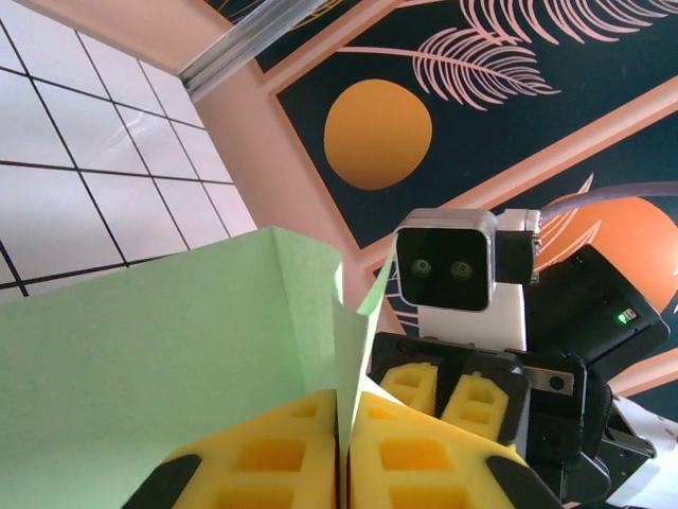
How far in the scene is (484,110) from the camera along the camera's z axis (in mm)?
644

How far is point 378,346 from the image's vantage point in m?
0.203

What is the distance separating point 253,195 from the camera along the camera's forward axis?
0.747m

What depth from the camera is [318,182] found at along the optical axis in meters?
0.729

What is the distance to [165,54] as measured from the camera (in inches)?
26.19

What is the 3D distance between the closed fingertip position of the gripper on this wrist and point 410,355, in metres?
0.106

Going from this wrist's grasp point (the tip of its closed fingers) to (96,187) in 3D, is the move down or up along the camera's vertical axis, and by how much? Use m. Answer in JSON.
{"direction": "up", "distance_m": 0.101}

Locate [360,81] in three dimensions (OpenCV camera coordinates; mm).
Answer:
(39, -291, 692)

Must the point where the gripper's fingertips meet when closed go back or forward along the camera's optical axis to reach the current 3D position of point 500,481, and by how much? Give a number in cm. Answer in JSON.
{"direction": "back", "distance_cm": 3.7}

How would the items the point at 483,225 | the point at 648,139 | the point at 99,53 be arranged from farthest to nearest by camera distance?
the point at 648,139 > the point at 99,53 > the point at 483,225

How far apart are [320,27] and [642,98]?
1.638 feet

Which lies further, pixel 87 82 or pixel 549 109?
pixel 549 109

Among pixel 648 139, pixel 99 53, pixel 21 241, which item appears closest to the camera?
pixel 21 241

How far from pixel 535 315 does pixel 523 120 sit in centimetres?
48.3

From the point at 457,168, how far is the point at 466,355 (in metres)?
0.529

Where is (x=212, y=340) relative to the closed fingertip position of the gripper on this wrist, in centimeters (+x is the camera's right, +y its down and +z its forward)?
(-4.6, -0.4, 5.6)

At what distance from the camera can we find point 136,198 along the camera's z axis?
44.2 cm

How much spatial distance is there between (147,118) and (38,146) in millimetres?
195

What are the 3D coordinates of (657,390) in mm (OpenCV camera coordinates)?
(481, 201, 623)

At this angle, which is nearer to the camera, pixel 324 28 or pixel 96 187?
pixel 96 187

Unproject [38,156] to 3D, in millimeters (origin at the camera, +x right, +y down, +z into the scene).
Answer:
(-256, -86, 356)

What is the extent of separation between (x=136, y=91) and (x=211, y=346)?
514 millimetres

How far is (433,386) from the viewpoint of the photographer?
0.173 meters

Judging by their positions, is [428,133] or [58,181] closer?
[58,181]

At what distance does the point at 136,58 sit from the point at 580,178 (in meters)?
0.664

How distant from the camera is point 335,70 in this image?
701 mm

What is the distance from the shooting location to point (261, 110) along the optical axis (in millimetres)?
740
